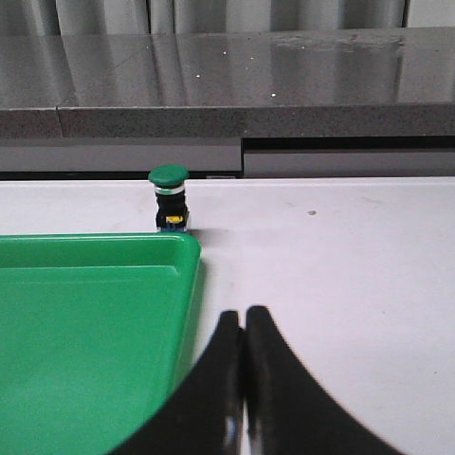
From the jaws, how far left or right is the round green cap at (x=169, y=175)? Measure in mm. Left 73 millimeters.
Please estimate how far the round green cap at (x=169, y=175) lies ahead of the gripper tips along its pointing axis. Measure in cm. 33 centimeters.
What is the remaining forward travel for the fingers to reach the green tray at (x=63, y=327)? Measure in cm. 22 centimeters.
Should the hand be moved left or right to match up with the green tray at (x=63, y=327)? Left.
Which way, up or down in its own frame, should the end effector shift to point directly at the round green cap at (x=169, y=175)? Down.
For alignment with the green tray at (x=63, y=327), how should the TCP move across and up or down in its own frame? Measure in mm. Left 145 millimeters, down 143 millimeters.
